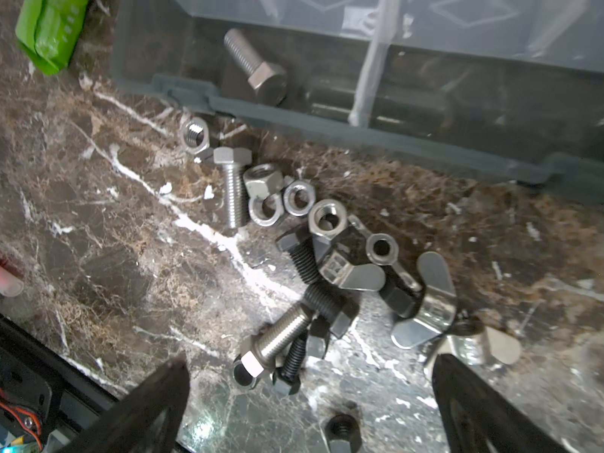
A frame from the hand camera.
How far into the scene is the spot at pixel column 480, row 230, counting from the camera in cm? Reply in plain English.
About 14.4 cm from the camera.
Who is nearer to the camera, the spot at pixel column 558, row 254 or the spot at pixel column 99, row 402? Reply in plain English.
The spot at pixel column 558, row 254, it seems.
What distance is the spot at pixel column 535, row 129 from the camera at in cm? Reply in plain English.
Roughly 13.3 cm.
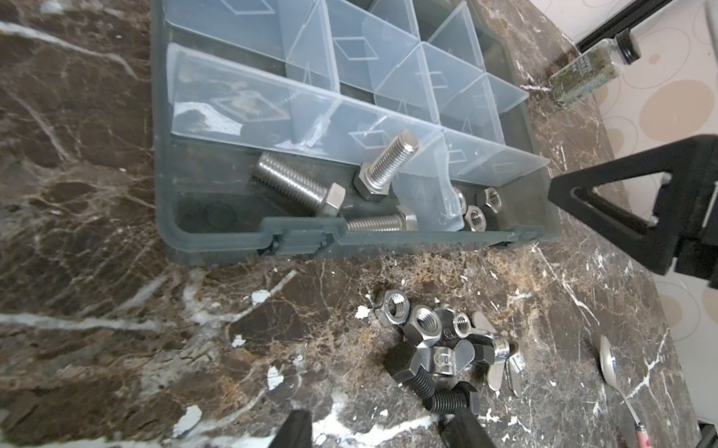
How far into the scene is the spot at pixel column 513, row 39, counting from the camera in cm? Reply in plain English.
About 48.0 cm from the camera.
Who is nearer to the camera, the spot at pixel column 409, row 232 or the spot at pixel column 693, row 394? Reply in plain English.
The spot at pixel column 409, row 232, it seems.
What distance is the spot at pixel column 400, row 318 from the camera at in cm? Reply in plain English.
Roughly 20.2 cm.
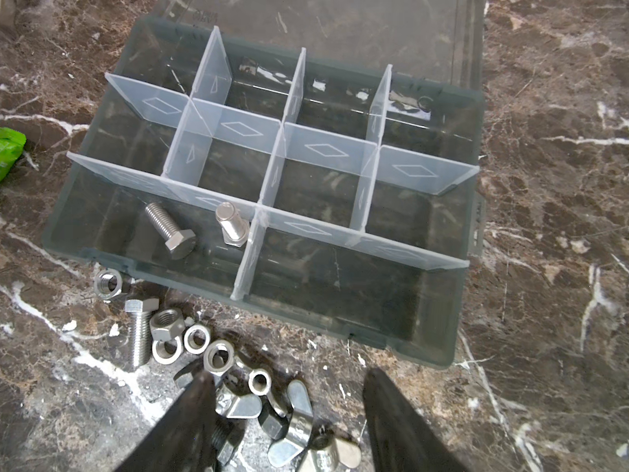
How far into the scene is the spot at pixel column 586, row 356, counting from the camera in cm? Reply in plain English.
About 23.8 cm from the camera.
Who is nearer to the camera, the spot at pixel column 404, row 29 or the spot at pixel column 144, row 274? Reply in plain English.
The spot at pixel column 144, row 274, it seems.
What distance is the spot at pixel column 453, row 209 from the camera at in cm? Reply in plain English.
Roughly 22.1 cm.
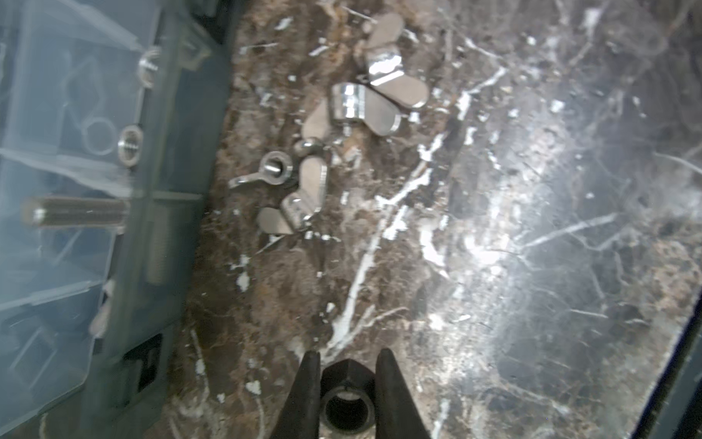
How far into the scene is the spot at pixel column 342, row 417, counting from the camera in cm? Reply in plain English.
About 8.7 cm from the camera.
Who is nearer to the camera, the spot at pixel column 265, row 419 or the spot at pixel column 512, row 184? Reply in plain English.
The spot at pixel column 512, row 184, it seems.
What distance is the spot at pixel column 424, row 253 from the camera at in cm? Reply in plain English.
Roughly 14.2 cm.
